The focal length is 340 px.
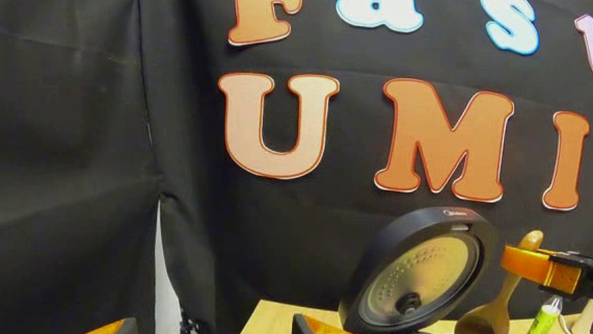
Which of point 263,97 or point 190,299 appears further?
point 190,299

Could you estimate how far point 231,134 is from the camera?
0.943 m

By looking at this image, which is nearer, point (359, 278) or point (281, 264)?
point (359, 278)

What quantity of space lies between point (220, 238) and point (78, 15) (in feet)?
2.920

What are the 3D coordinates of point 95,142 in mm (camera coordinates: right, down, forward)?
(-478, -74, 688)

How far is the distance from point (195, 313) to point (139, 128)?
0.788 metres

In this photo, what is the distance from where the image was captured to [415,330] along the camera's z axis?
493 millimetres

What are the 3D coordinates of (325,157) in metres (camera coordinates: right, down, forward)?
(0.078, -0.028, 0.884)

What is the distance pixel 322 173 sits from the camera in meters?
0.893

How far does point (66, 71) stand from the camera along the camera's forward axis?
0.581m

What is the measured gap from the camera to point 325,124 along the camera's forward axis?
87.0 centimetres

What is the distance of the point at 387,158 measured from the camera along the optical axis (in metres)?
0.841

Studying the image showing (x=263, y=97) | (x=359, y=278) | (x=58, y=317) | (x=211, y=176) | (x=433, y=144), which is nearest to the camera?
(x=359, y=278)

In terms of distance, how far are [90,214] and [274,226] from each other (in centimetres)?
52.2

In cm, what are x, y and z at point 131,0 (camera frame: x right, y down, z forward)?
(-49.3, -63.2, 85.8)

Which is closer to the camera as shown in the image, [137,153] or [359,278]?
[359,278]

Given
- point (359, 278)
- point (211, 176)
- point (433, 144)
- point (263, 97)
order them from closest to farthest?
point (359, 278), point (433, 144), point (263, 97), point (211, 176)

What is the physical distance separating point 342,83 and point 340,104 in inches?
2.47

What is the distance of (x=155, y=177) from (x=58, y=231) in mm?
445

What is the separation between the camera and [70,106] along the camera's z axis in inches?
23.44

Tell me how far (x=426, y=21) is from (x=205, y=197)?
0.911m

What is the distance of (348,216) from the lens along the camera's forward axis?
2.920ft

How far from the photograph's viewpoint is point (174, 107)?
0.961 m
